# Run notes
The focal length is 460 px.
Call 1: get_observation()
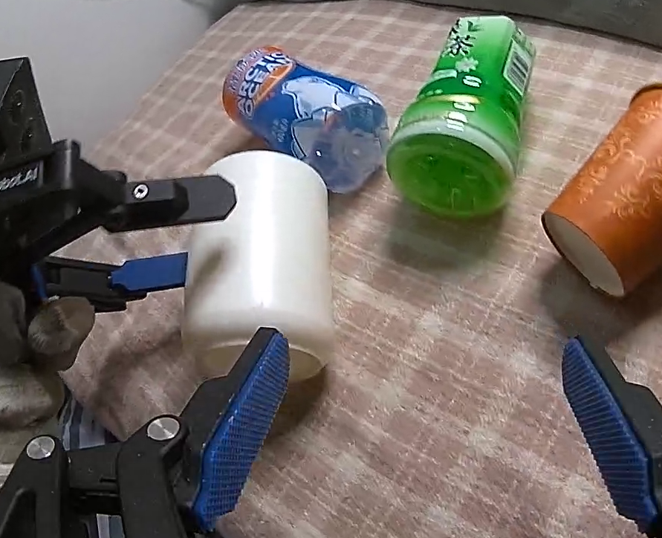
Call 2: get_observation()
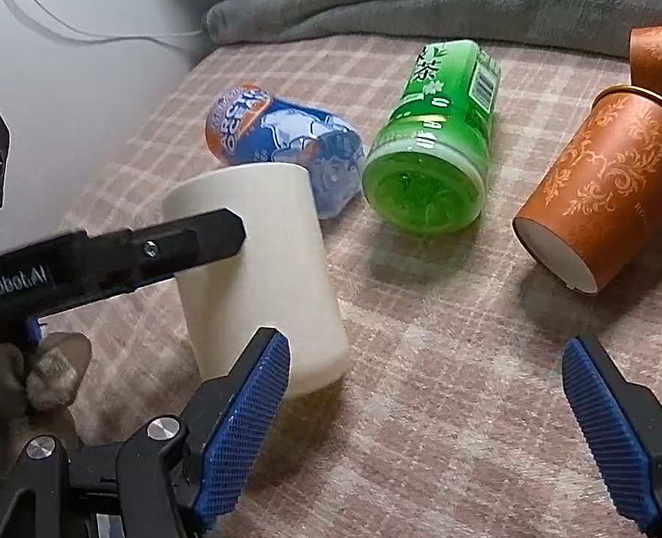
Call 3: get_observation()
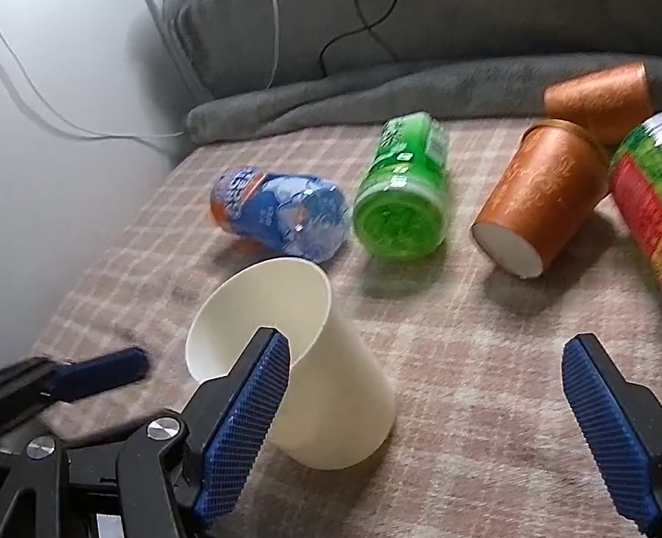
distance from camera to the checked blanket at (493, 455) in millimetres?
201 mm.
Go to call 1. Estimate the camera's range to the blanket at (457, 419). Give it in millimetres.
187 mm.
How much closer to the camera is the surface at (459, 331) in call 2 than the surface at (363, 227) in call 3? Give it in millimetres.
95 mm.
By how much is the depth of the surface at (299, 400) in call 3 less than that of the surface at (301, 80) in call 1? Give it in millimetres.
68 mm.
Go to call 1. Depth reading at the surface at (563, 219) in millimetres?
163 mm.
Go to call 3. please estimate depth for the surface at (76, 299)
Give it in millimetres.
486 mm.
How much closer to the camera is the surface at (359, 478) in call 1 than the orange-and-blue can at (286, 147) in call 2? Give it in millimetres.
59 mm.
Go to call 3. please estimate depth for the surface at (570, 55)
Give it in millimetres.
346 mm.
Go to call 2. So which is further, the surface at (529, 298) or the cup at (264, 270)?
The surface at (529, 298).
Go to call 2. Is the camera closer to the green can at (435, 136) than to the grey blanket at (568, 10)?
Yes.
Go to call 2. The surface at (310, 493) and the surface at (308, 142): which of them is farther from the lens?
The surface at (308, 142).
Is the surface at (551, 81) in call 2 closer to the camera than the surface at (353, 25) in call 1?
Yes.
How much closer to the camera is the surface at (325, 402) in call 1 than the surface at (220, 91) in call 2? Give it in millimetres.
251 mm.
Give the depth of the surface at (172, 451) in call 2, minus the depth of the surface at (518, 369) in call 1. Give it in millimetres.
-108 mm.
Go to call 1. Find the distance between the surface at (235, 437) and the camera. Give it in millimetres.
88 mm.
